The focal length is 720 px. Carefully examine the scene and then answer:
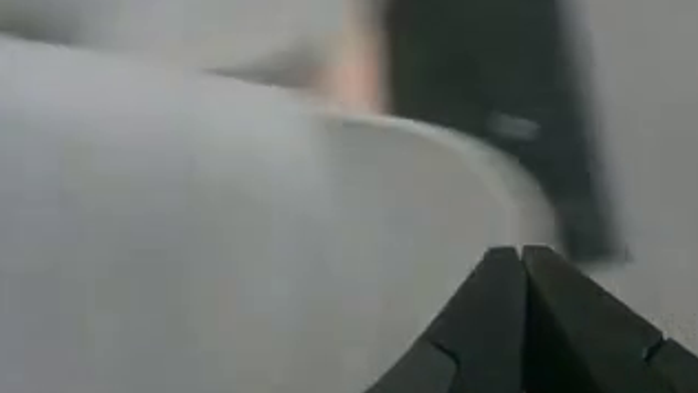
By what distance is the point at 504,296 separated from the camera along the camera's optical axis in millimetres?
85

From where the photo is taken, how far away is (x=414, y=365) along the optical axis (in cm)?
7.0

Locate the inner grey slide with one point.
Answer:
(73,299)

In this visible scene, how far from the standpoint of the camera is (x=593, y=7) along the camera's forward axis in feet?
4.79

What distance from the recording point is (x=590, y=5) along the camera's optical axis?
4.791ft

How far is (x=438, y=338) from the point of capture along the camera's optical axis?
0.07 metres

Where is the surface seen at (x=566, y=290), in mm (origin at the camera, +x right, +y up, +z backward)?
(27, -12, -86)

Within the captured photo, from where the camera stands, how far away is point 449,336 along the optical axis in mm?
75

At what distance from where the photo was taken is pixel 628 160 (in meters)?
1.42

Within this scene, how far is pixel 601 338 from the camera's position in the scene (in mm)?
72

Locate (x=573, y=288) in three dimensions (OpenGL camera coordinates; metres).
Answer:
(0.028, -0.011, -0.087)
